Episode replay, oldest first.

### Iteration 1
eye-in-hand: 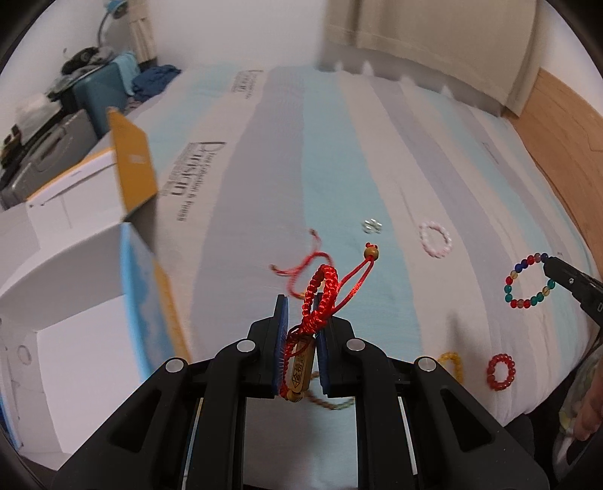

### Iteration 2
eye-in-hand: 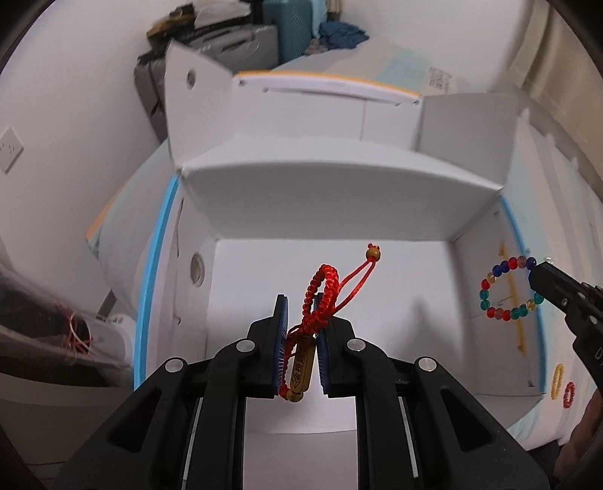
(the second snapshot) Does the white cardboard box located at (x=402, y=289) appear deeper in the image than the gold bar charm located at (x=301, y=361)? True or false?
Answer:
True.
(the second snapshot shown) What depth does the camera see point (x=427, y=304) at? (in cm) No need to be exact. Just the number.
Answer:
24

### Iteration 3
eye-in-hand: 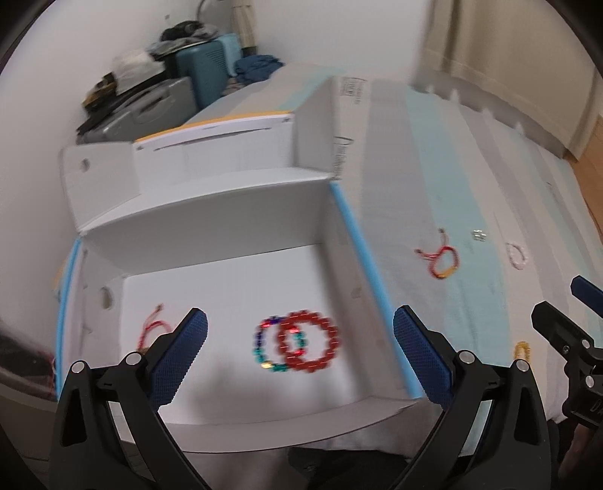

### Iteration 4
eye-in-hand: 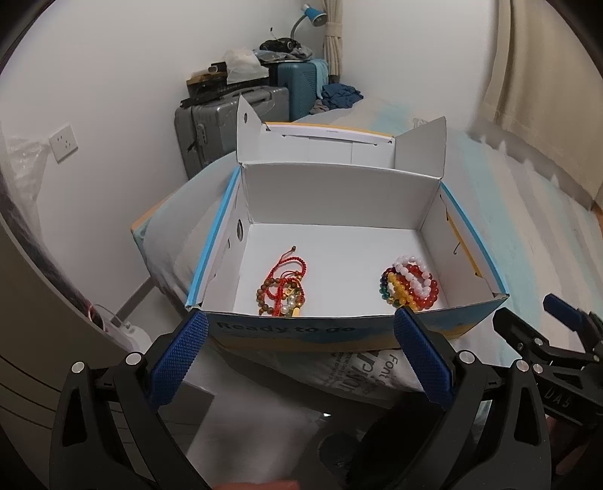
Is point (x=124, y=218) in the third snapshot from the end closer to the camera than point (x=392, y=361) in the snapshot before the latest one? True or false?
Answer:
False.
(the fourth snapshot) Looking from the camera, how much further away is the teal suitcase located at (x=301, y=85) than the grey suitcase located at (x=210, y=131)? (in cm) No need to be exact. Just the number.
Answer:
23
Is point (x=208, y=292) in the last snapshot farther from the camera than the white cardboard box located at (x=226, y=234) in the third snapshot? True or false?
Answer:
False.
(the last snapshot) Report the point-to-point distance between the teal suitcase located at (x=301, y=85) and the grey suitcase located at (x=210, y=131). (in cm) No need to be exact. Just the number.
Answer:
53
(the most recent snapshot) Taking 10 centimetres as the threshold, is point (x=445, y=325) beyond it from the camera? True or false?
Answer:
True.
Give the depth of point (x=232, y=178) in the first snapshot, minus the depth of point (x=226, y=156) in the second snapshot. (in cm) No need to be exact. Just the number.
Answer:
22
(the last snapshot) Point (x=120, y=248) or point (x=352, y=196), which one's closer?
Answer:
point (x=352, y=196)
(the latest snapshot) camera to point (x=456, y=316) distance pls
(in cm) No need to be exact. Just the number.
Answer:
19
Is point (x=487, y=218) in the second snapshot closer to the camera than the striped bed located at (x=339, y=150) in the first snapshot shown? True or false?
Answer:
True.
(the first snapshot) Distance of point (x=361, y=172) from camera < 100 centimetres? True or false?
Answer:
True.
